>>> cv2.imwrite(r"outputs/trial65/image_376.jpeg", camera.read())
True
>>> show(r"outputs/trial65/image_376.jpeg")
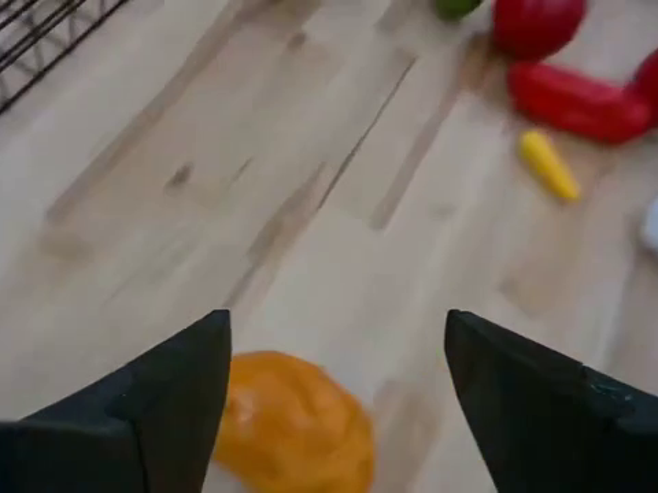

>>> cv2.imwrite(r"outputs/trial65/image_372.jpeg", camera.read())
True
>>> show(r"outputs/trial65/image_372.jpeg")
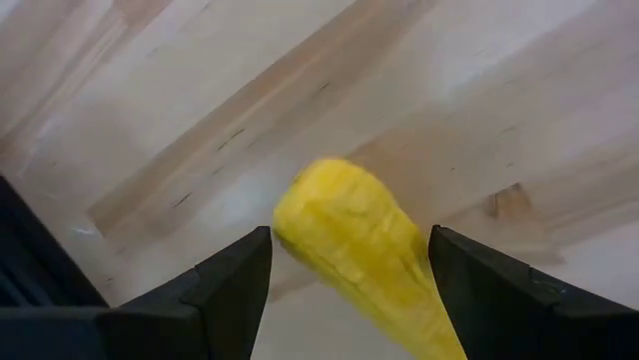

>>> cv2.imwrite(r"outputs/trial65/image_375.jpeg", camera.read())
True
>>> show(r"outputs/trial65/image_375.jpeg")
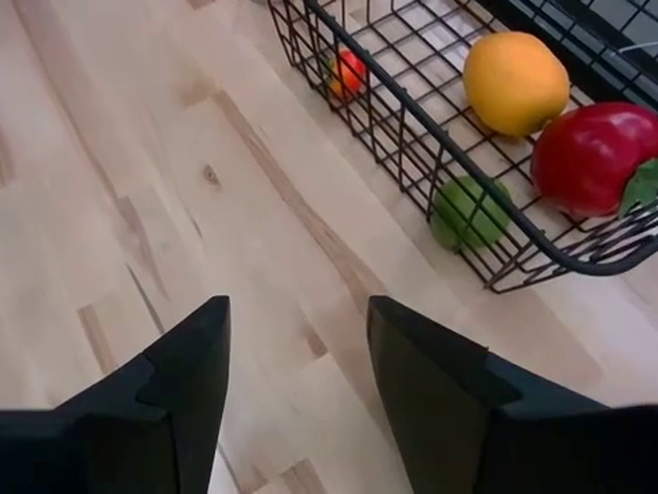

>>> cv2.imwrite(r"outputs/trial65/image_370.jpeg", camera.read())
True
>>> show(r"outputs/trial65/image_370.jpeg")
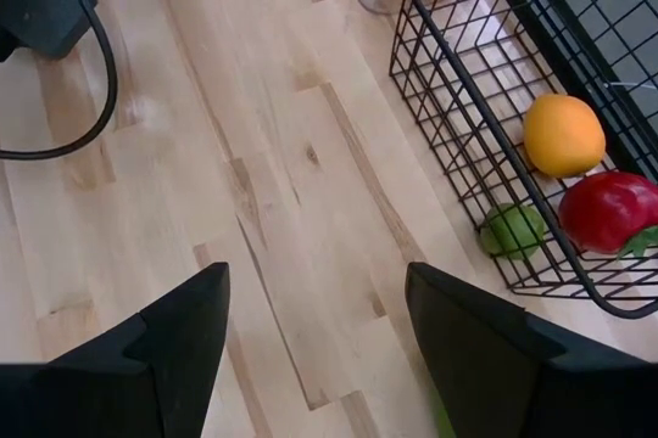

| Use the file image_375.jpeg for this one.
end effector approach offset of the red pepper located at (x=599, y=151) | 0.156 m |
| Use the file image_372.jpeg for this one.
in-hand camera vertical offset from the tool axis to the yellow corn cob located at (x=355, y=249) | down: 0.009 m |
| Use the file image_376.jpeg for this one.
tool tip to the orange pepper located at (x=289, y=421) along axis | 0.062 m |
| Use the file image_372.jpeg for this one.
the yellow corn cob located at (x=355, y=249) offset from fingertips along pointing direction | 0.008 m |
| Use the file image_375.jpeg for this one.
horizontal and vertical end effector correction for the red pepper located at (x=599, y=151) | right: 0.177 m, up: 0.017 m |
